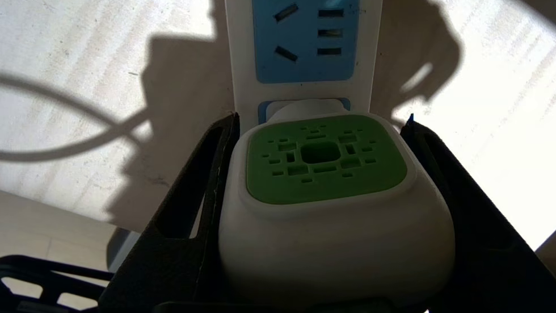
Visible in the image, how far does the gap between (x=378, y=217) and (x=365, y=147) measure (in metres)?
0.02

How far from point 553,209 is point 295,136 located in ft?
0.69

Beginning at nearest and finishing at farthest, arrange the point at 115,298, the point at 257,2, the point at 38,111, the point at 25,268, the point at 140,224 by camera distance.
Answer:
the point at 115,298 < the point at 257,2 < the point at 38,111 < the point at 140,224 < the point at 25,268

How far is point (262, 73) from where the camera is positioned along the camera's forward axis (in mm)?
120

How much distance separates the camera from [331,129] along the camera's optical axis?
8.9cm

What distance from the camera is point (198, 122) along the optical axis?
17.5 cm

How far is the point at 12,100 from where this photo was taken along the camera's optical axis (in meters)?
0.16

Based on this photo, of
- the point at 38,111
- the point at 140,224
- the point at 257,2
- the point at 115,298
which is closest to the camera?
the point at 115,298

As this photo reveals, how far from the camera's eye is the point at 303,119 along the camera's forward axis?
94 millimetres

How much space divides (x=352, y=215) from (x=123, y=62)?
12.8cm

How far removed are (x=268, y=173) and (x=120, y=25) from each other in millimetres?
109

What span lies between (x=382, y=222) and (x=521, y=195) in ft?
0.61

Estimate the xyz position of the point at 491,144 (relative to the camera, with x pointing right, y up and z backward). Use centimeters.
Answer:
(11.3, 0.6, -19.2)

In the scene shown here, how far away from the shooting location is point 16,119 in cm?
16.5

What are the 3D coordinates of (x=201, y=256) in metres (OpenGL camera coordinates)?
(-0.015, -0.019, -0.073)

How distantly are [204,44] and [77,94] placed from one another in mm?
60

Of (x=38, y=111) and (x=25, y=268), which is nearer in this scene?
(x=38, y=111)

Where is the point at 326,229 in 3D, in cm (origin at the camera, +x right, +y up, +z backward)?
(0.9, -1.3, -6.9)

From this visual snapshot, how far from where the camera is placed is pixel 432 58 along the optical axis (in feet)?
0.55

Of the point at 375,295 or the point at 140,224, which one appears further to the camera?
the point at 140,224

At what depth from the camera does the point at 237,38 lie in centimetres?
11.5

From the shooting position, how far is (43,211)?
1058mm

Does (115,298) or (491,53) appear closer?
(115,298)
